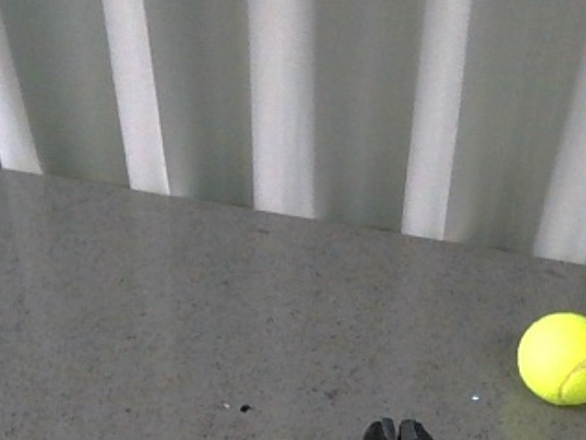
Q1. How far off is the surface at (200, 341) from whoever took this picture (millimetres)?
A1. Around 580mm

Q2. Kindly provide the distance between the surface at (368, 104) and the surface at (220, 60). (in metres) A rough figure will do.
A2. Around 0.14m

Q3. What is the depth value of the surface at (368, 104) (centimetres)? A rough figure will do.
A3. Around 67cm

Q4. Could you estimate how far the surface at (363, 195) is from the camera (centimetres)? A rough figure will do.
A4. Around 72cm

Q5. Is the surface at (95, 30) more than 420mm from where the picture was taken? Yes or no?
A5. Yes

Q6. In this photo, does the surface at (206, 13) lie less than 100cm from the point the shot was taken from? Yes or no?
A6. Yes

